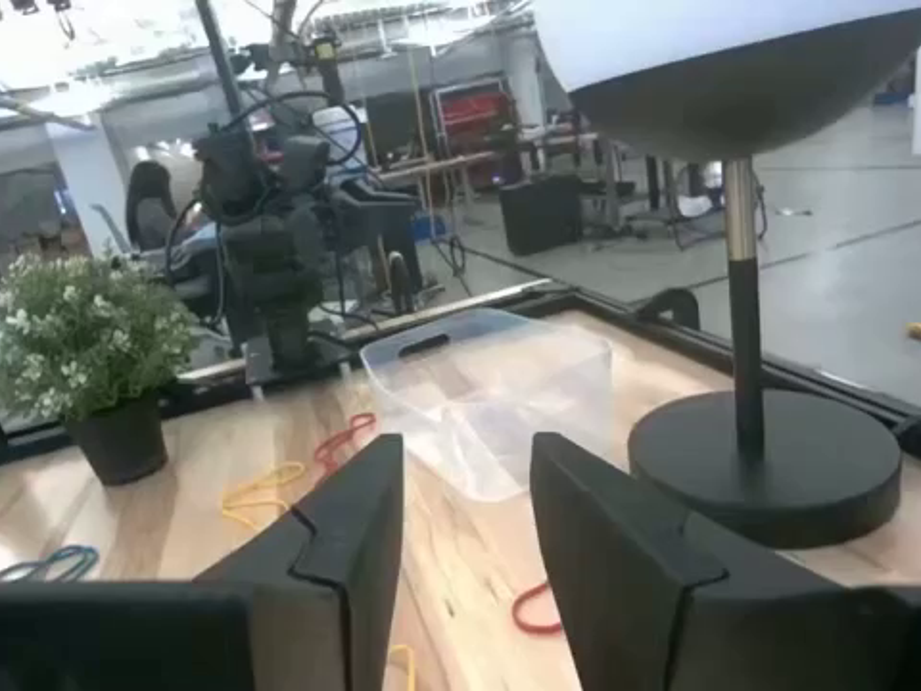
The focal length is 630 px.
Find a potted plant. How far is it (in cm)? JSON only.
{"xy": [89, 346], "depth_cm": 51.3}
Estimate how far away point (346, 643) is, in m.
0.060
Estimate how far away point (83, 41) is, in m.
3.693
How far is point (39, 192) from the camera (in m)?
3.830
